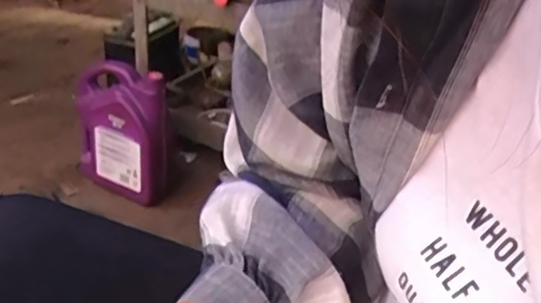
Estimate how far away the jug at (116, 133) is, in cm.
127.0
